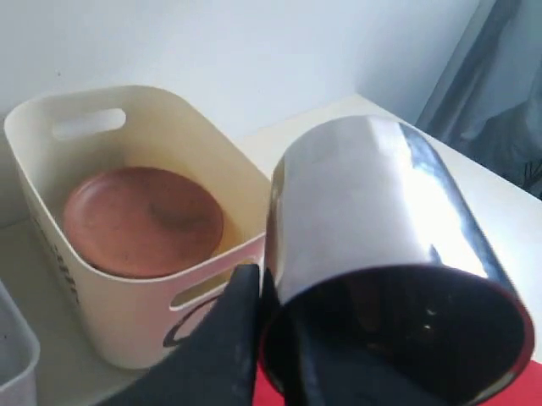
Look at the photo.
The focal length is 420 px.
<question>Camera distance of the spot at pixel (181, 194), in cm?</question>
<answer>45.0 centimetres</answer>
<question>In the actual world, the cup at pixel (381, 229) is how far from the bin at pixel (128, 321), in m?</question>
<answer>0.272 metres</answer>
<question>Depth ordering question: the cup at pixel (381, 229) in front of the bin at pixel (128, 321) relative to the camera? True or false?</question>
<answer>true</answer>
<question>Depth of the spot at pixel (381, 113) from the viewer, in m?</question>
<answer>0.859 metres</answer>
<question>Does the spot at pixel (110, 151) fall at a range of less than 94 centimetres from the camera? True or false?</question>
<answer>true</answer>
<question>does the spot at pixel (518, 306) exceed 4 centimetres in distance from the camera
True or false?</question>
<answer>true</answer>
